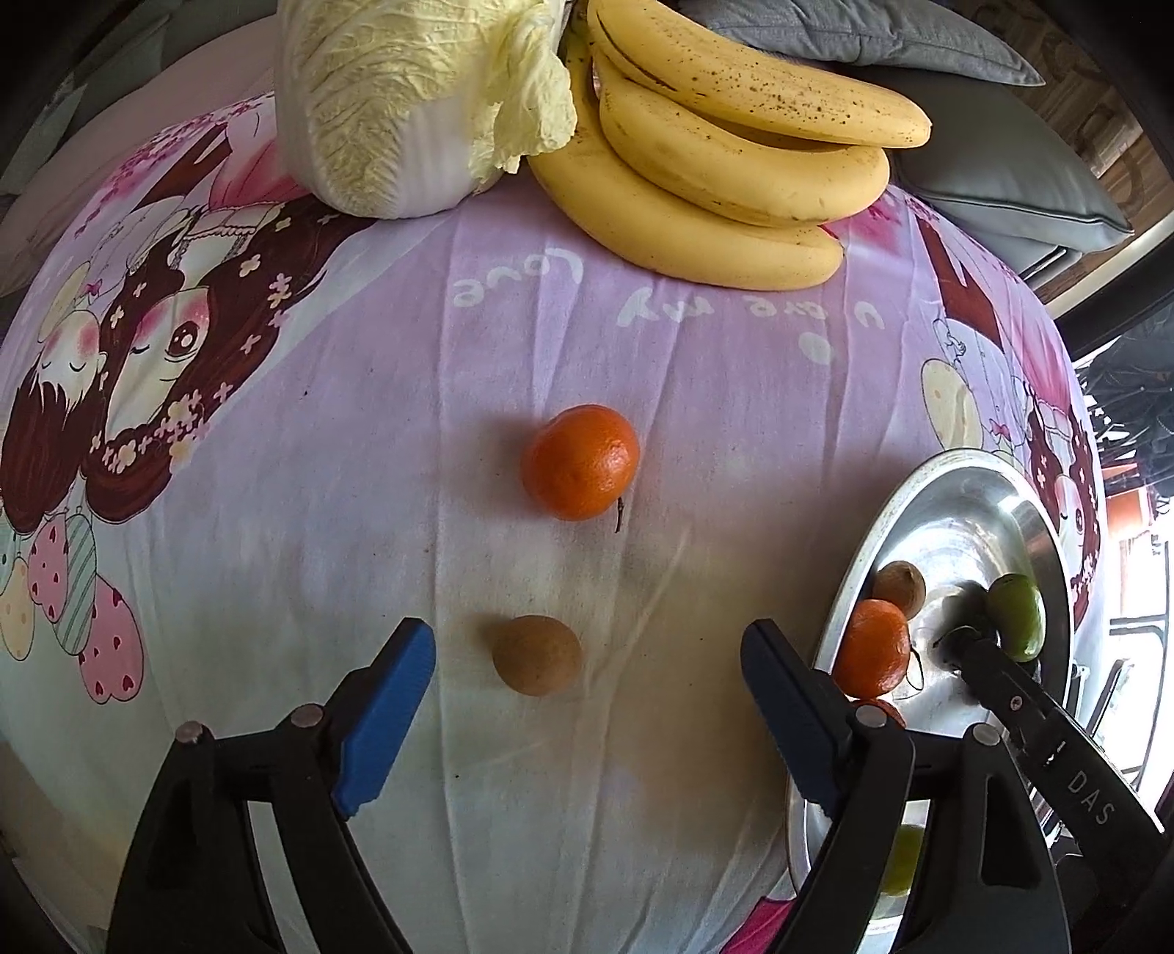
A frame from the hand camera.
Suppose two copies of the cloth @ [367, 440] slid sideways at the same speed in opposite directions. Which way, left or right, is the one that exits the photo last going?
right
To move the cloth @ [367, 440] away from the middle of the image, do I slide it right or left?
left
